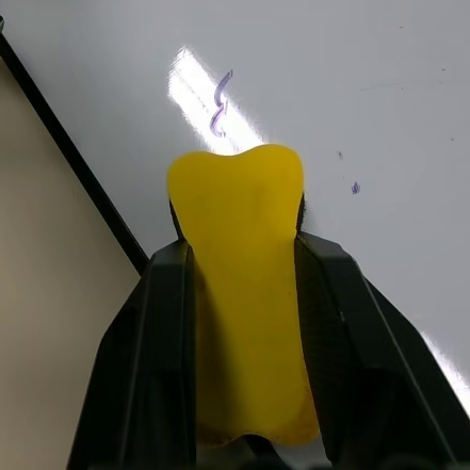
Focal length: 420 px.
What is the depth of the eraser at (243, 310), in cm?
9.3
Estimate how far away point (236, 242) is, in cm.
9.7
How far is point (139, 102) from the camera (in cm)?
13.4
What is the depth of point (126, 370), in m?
0.062
